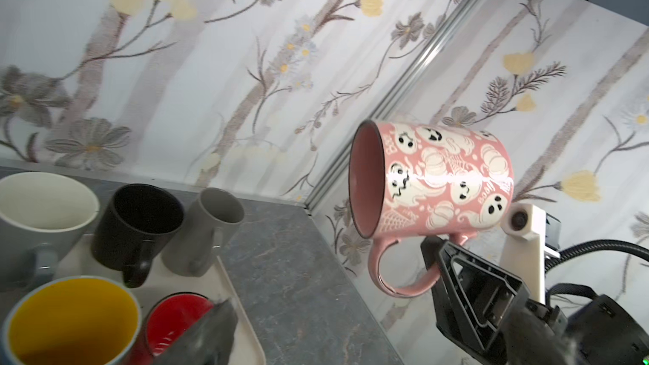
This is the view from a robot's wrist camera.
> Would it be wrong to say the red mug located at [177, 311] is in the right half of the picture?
yes
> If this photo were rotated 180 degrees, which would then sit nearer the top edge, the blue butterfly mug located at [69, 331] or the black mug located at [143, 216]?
the blue butterfly mug
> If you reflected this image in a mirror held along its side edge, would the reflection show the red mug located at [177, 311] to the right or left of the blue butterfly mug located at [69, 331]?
left
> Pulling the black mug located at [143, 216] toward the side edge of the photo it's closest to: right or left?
left
